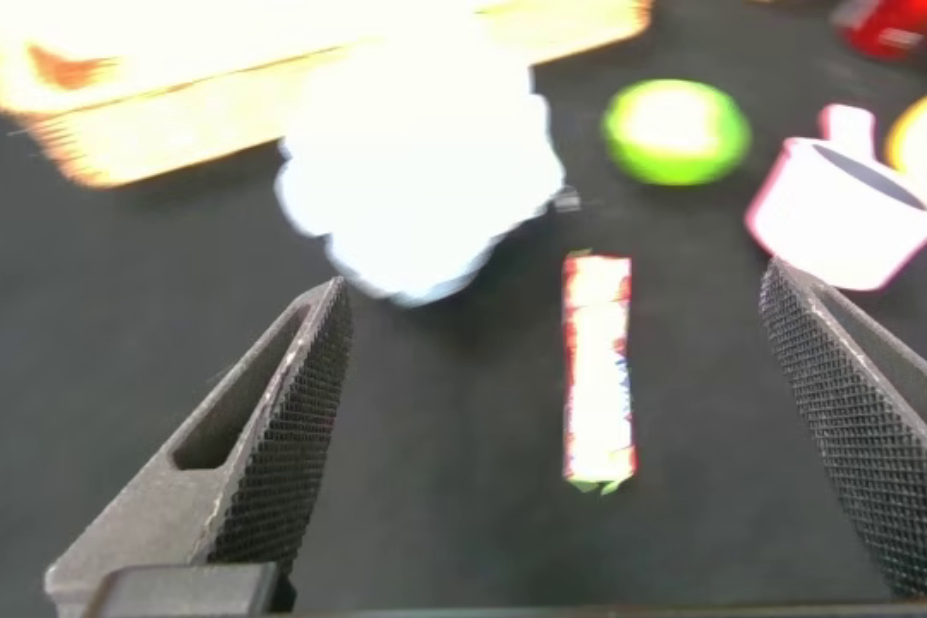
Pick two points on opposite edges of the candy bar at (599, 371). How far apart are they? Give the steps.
Real span ≈ 13.0 cm
Edges: (599, 256), (599, 488)
Span in the image = 488 − 256 = 232 px
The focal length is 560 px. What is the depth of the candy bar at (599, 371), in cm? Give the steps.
Distance = focal length × real span ÷ span in the image = 560 × 13.0 ÷ 232 = 31.4 cm
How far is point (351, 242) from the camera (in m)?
0.271
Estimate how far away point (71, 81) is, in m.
0.336
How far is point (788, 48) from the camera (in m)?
0.427
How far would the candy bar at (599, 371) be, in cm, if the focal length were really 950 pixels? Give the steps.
Distance = focal length × real span ÷ span in the image = 950 × 13.0 ÷ 232 = 53.2 cm
